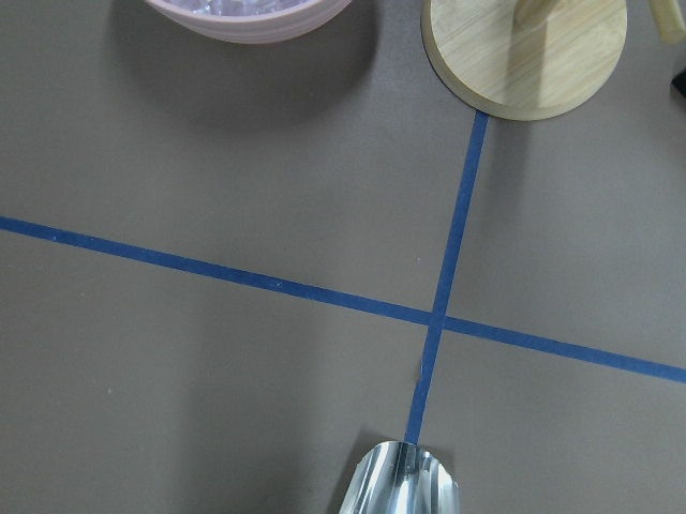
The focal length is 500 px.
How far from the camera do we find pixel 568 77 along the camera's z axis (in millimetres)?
362

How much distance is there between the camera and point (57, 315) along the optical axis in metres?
0.364

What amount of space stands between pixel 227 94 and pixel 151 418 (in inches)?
9.66

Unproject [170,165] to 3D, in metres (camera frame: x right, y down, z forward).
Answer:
(-0.130, -0.067, 0.371)

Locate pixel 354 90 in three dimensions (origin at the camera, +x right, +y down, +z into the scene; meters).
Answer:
(0.007, -0.125, 0.374)

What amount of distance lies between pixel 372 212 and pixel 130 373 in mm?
212

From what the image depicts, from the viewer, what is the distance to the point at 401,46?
0.376 m

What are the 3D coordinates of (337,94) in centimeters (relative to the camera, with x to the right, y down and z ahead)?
(-0.5, -12.1, 37.4)

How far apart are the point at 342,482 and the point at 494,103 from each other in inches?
11.66

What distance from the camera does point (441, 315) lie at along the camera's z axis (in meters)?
0.362

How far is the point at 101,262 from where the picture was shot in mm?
366

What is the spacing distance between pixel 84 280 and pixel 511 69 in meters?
0.350

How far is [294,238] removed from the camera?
0.367 metres

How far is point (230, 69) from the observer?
1.232ft

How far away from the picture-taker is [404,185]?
14.53 inches

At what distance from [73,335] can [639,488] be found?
1.392ft

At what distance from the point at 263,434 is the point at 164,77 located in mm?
276

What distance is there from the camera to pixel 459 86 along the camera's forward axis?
1.198 feet
